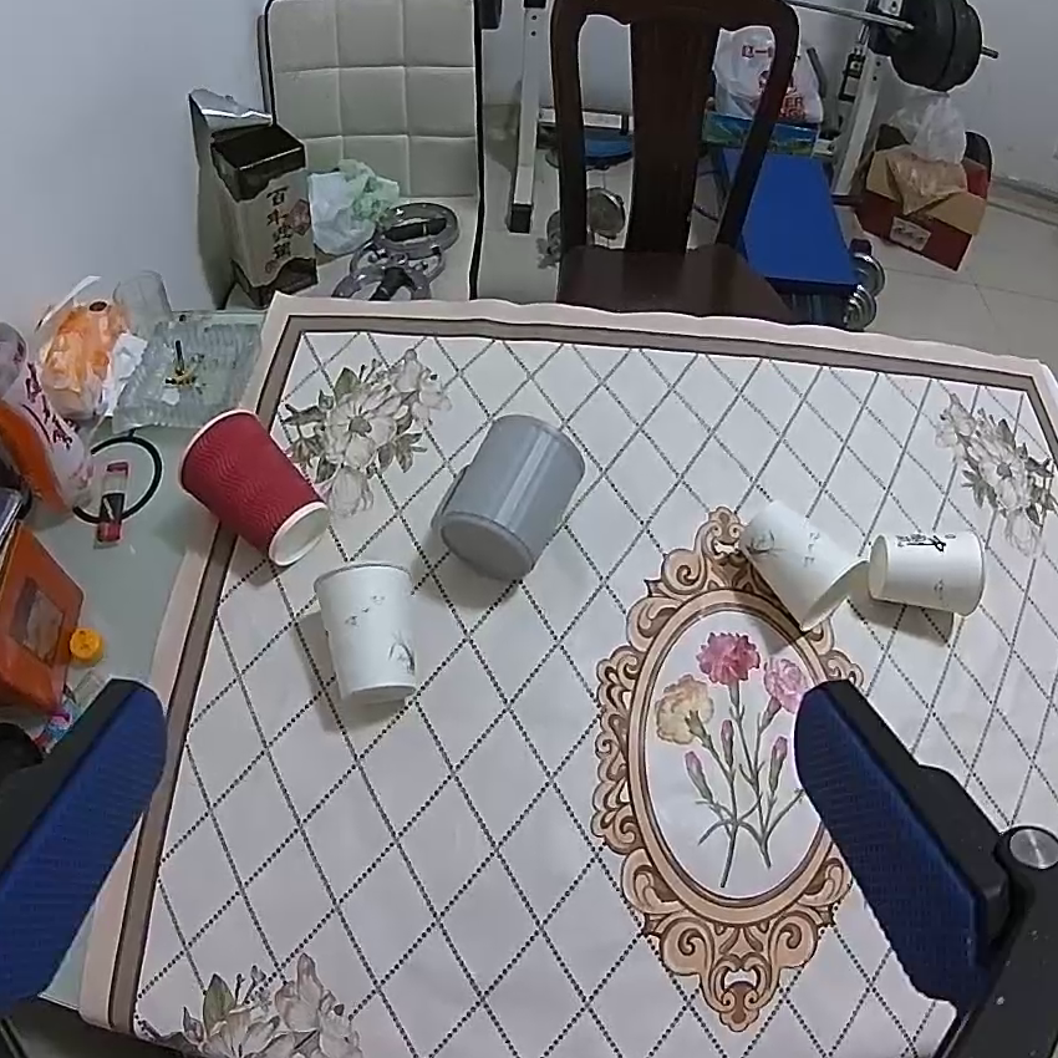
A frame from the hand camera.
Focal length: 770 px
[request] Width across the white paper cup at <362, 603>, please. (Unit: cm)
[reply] roughly 5.7cm
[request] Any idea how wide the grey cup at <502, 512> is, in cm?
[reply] roughly 8.0cm
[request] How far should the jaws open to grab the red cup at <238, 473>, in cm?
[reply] roughly 7.4cm
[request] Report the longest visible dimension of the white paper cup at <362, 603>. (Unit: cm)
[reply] roughly 9.6cm
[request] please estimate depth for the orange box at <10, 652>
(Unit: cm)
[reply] roughly 46.4cm
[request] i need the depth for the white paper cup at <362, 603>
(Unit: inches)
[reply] roughly 20.1in
